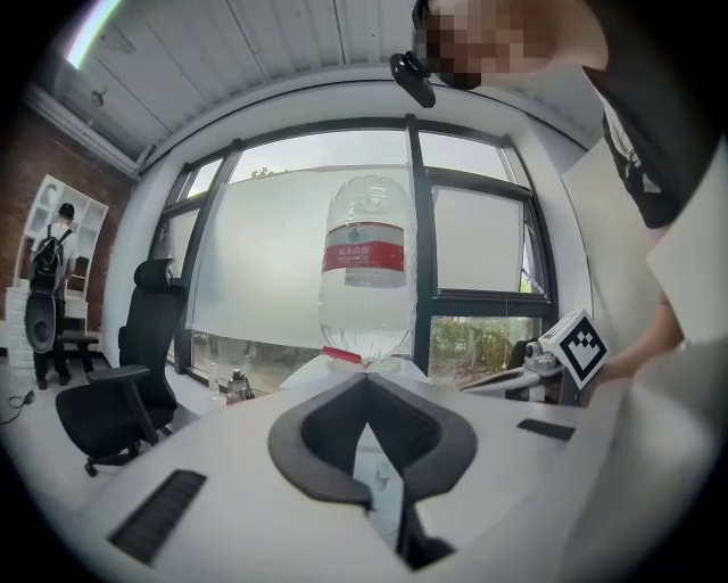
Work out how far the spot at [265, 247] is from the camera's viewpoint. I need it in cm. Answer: 102.5 centimeters
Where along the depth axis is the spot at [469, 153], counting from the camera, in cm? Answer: 106.4 centimeters
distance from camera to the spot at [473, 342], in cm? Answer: 93.8 centimeters
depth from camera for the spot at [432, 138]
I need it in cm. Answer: 109.4 centimeters
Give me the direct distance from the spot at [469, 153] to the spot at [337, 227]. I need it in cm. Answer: 154.5 centimeters
